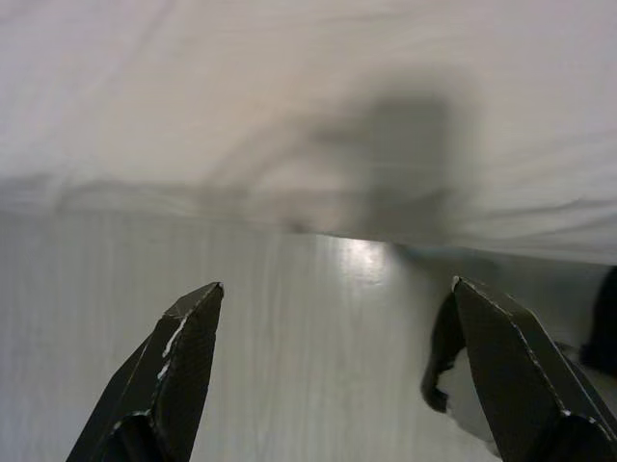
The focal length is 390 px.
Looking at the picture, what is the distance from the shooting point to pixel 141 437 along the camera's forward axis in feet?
0.22

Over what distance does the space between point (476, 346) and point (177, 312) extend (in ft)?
0.24

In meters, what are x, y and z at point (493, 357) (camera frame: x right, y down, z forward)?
(0.042, 0.029, 0.089)

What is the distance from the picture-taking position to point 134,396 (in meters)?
0.07

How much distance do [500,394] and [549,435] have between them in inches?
0.67

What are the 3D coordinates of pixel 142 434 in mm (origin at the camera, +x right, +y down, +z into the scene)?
(-29, 35, 67)

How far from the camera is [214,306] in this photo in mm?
104

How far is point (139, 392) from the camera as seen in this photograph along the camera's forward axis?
69 mm

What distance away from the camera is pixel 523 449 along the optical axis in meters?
0.07

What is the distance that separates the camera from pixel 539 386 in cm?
7.2

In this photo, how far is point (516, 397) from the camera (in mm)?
79

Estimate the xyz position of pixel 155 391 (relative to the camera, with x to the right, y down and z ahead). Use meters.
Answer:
(-0.027, 0.029, 0.069)

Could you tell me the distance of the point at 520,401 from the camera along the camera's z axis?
0.08 metres

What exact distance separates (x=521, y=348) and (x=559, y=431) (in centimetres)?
1.6

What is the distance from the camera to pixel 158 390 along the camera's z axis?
6.9cm
